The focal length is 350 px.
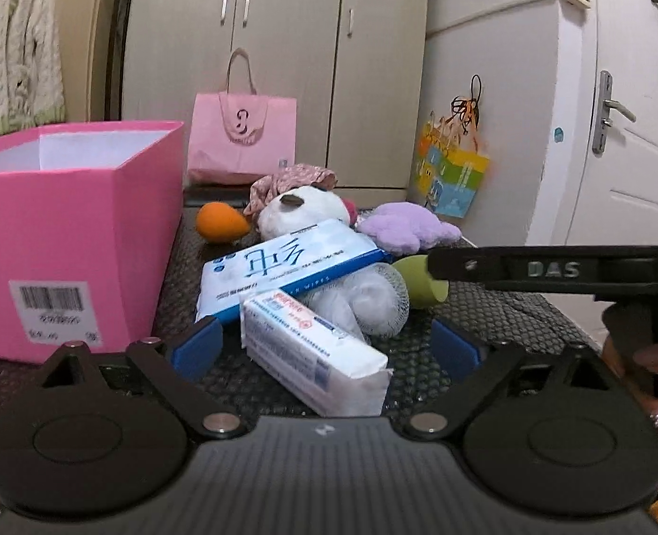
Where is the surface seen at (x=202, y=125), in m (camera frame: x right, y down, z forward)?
(-0.368, -0.405, 0.916)

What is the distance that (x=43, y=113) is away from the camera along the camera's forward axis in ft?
2.471

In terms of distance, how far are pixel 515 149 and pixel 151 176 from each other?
2.792 ft

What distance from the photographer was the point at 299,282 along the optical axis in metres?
0.204

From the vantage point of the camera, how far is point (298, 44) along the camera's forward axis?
0.973 metres

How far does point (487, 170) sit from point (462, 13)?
573mm

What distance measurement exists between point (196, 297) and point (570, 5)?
37.39 inches

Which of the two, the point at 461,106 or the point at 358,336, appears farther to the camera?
the point at 461,106

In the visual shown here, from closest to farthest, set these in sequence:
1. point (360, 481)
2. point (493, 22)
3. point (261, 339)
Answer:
point (360, 481) → point (261, 339) → point (493, 22)

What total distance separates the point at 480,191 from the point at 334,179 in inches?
27.62

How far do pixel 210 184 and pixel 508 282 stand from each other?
3.274 ft

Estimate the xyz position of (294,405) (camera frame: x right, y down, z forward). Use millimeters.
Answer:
(-17, 70, 170)

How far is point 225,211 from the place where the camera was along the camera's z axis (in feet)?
1.055

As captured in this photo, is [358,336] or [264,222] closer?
[358,336]

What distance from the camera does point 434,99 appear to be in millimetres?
1135

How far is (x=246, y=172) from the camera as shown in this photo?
95.9 cm

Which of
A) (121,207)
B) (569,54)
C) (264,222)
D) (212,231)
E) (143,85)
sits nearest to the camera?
(121,207)

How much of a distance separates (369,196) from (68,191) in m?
1.233

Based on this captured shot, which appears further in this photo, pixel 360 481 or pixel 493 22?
pixel 493 22

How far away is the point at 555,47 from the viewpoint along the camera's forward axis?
563mm

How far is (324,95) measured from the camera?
107.8 centimetres

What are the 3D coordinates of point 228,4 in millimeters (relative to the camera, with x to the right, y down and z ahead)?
(-315, -814, 843)

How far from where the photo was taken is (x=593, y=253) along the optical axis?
106 millimetres
